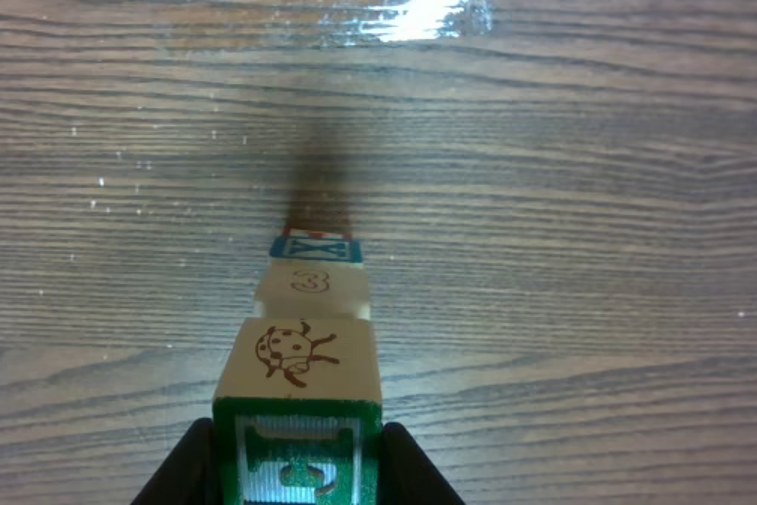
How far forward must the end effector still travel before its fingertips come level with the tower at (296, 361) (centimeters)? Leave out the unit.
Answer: 0.6
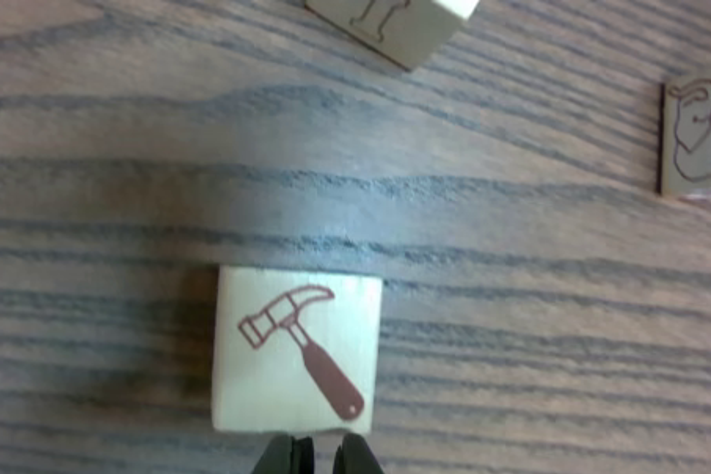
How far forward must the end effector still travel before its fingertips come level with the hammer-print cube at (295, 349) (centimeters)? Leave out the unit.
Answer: 0.9
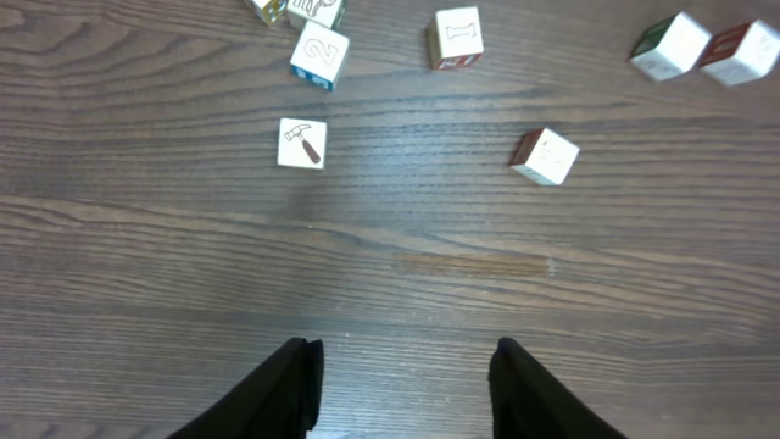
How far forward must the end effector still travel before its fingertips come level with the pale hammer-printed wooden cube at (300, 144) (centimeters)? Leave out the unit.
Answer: 18.3
